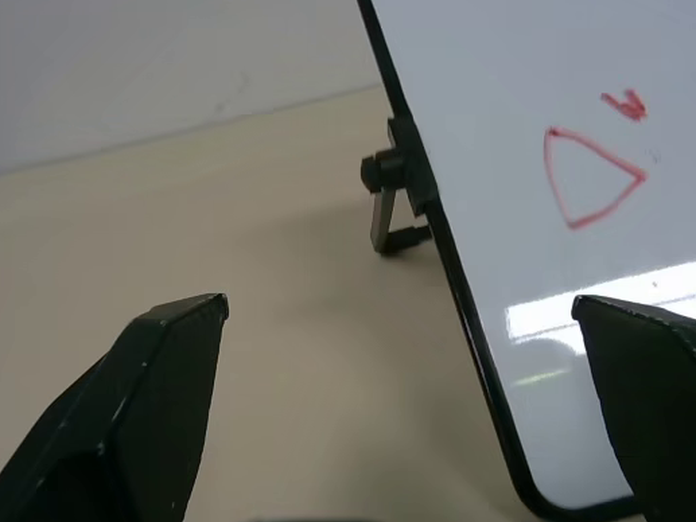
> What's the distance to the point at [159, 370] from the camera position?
7.1 centimeters
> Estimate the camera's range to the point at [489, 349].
14.3 centimeters
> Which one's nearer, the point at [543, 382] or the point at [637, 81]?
The point at [543, 382]
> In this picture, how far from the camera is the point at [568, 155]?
16.2 centimeters
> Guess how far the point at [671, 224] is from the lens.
15.2 centimeters
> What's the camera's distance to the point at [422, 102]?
17.3 centimeters
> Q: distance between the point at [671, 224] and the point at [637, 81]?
5.1 centimeters
